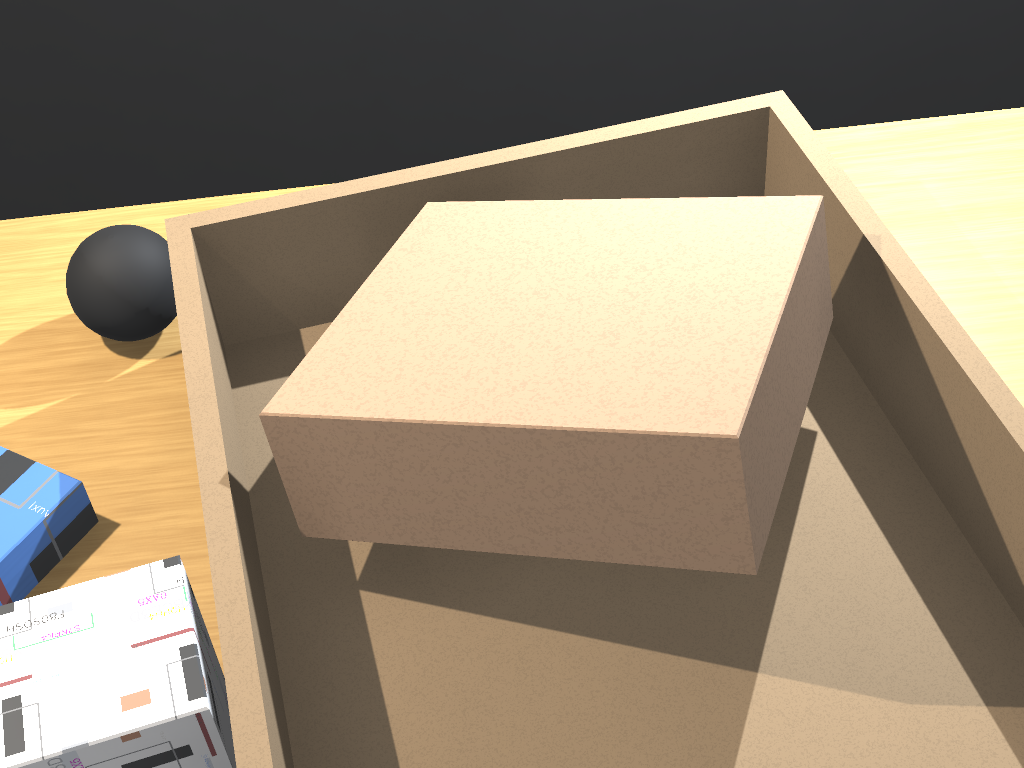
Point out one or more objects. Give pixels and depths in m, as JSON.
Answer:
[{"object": "ball", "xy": [122, 283], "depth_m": 0.662}]

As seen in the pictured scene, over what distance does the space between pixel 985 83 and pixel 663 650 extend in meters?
0.68

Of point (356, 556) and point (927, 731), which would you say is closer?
point (927, 731)

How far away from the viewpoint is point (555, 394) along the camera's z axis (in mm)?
499

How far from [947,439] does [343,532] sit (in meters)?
0.24

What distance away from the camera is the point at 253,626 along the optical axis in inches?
19.03

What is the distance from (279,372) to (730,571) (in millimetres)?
269

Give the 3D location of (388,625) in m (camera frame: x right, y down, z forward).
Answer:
(-0.049, 0.096, 0.561)

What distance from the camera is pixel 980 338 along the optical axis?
65.9 centimetres

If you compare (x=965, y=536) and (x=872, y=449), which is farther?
(x=872, y=449)

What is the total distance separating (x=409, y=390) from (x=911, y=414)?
22.0 cm

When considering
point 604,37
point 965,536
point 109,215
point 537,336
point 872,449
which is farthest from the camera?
point 604,37

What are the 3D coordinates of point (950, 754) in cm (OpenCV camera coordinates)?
(15.5, 13.1, 50.2)

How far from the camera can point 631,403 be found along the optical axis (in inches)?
19.10

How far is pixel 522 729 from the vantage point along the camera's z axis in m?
0.52

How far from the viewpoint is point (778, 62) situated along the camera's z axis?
1036mm

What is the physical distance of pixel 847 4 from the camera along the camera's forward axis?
1.01m

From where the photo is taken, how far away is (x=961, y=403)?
547 millimetres
